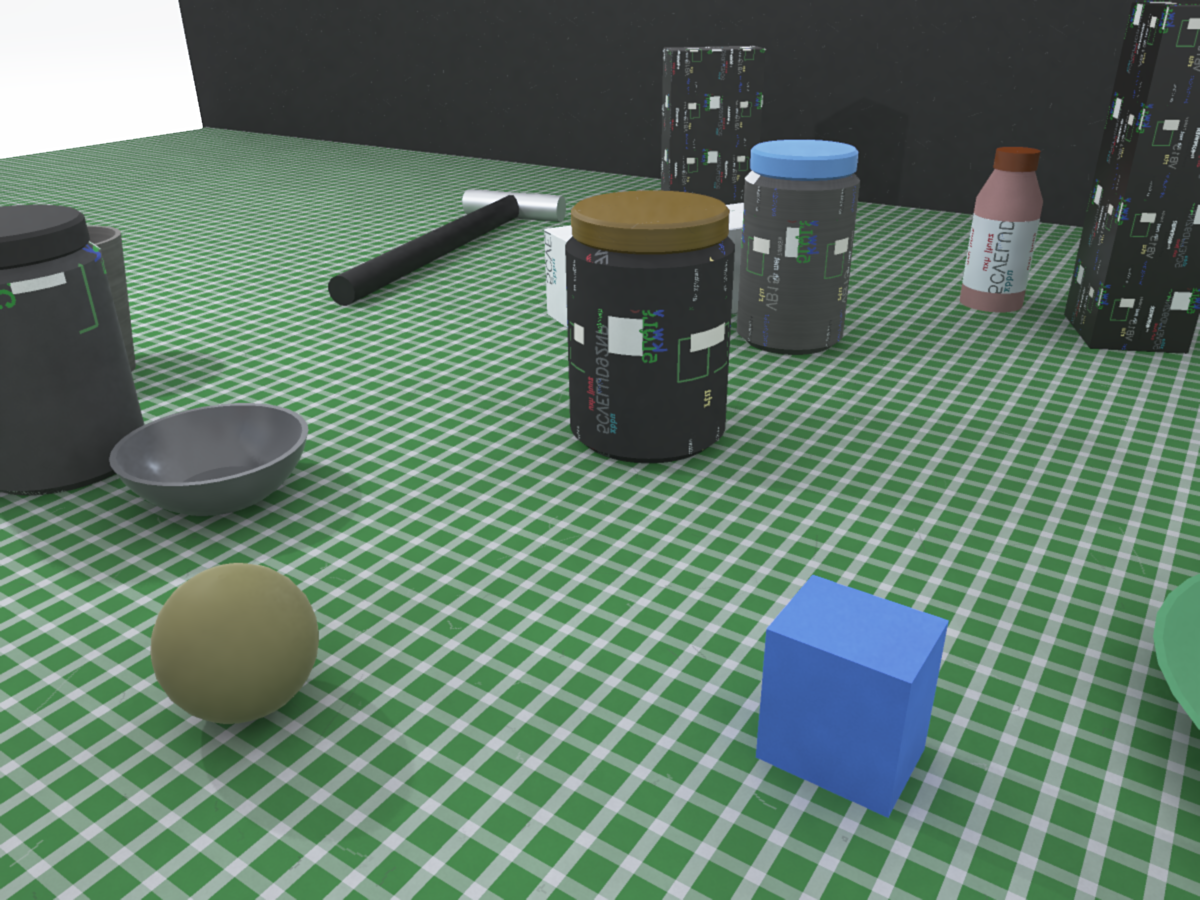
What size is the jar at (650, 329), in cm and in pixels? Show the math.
Physical size ≈ 14.5 cm
Edges: (650, 190), (650, 462)
Apparent size = 462 - 190 = 272 px
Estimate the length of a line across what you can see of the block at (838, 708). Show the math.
Physical size ≈ 6.4 cm
Edges: (813, 783), (876, 596)
Apparent size = sqrt((876 - 813)^2 + (783 - 596)^2) = 197 px
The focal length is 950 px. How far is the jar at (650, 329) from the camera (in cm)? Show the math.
Depth = focal length * physical size / apparent size = 950 * 14.5 / 272 = 50.6 cm
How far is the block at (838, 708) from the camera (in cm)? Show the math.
Depth = focal length * physical size / apparent size = 950 * 6.4 / 197 = 30.9 cm
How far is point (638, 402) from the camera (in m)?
0.489
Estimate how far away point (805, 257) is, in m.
0.616
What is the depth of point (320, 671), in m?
0.362
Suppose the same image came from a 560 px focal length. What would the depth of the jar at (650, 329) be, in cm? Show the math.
Depth = focal length * physical size / apparent size = 560 * 14.5 / 272 = 29.9 cm
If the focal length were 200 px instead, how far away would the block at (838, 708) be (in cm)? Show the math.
Depth = focal length * physical size / apparent size = 200 * 6.4 / 197 = 6.5 cm
